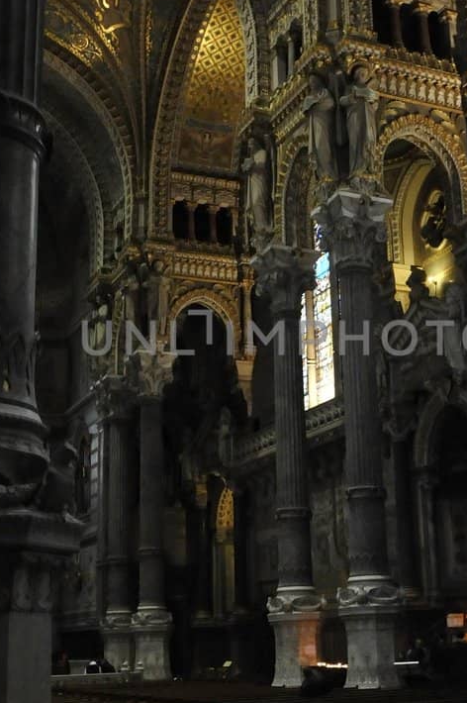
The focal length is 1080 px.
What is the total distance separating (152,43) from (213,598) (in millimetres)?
13111

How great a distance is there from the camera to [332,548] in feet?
72.0

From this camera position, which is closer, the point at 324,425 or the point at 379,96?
the point at 379,96

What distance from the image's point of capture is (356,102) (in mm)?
16578

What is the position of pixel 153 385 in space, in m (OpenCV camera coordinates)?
(-1.78, 0.77, 24.58)

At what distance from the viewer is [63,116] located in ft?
87.5

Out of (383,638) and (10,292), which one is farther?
(383,638)

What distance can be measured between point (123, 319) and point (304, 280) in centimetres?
776

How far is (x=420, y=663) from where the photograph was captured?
54.1 ft

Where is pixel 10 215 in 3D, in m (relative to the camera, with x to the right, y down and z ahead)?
(-1.05, -0.64, 5.16)

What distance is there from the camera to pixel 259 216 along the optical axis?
1880 cm

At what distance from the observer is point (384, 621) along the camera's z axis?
14852 millimetres

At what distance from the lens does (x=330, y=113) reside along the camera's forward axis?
16.8 metres

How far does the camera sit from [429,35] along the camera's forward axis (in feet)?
60.6

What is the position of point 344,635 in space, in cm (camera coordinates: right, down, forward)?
(216, 547, 2086)

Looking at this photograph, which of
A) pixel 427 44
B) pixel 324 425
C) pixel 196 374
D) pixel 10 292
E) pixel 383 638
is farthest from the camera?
pixel 196 374

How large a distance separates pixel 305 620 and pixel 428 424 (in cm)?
450

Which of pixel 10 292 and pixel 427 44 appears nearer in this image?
pixel 10 292

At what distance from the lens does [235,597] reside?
25.0 meters

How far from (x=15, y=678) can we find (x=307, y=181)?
14957mm

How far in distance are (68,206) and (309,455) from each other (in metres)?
11.7

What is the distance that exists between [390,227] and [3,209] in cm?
1693

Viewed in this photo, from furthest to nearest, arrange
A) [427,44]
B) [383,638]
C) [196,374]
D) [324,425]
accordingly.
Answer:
1. [196,374]
2. [324,425]
3. [427,44]
4. [383,638]
